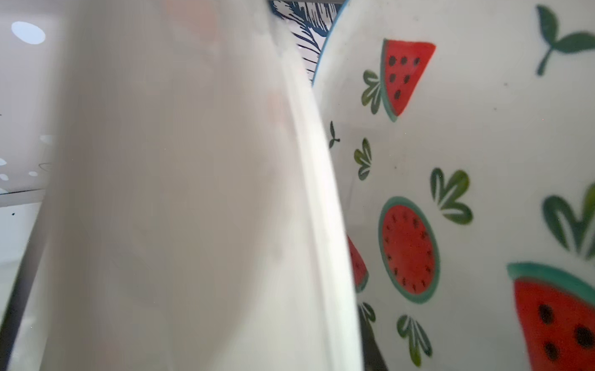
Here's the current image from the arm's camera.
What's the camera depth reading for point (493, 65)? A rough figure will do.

7 cm

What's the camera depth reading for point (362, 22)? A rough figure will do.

12 cm

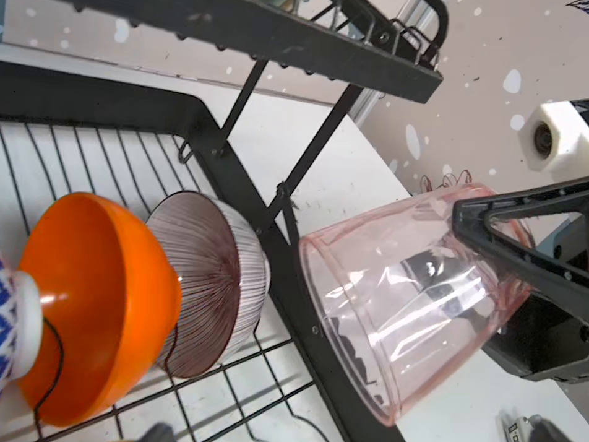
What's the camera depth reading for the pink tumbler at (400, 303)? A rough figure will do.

16 cm

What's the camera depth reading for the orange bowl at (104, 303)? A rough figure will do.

26 cm

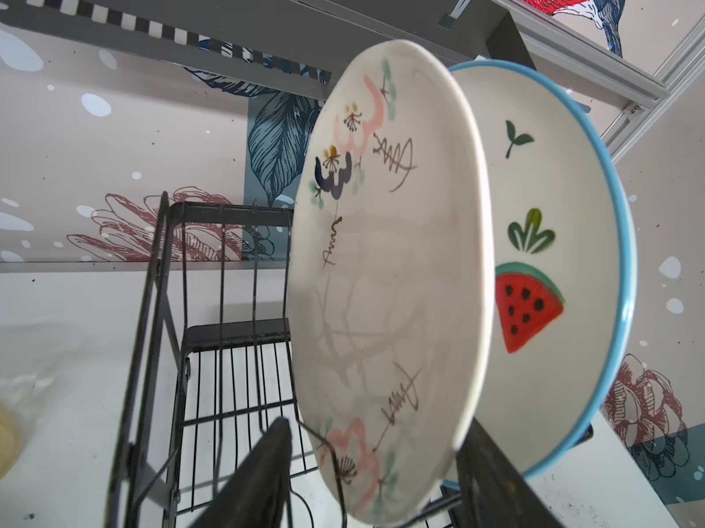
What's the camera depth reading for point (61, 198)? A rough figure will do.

40 cm

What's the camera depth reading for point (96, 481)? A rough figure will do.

30 cm

